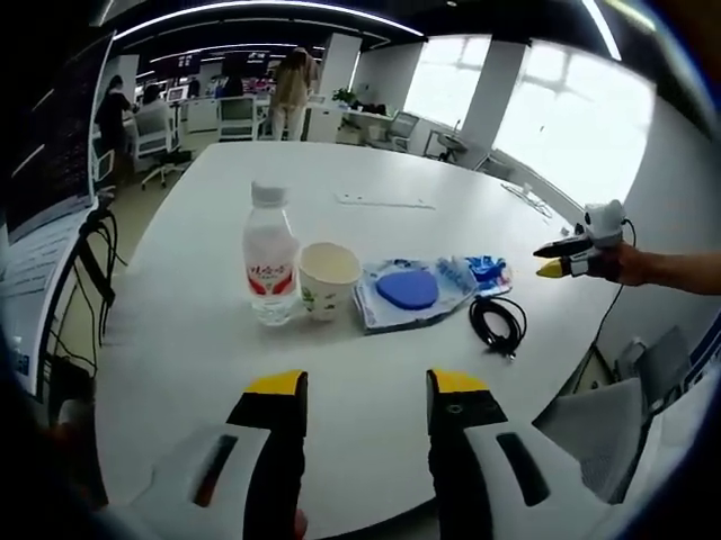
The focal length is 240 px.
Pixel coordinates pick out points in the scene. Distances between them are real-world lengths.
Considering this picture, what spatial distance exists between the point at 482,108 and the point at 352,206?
3040mm

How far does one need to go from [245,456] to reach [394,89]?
5501 mm

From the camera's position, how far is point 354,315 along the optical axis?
1.037 ft

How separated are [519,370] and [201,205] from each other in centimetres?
69.3

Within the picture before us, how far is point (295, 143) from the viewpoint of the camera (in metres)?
0.897

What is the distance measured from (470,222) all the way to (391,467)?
0.654 metres

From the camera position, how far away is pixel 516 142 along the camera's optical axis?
2116 mm

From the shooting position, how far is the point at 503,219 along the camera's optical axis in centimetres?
78.3

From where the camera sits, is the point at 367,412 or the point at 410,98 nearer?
the point at 367,412

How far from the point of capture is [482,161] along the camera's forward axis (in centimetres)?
137.5

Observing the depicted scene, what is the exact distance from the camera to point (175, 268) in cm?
28.7

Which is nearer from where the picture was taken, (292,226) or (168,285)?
(168,285)

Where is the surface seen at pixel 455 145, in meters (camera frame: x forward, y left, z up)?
(2.634, -1.139, 1.590)

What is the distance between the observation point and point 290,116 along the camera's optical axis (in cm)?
221.5

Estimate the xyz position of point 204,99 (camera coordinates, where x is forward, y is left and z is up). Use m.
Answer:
(3.049, 3.329, 3.457)

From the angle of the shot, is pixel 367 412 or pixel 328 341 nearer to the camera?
pixel 367 412

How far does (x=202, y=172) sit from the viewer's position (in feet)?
1.783
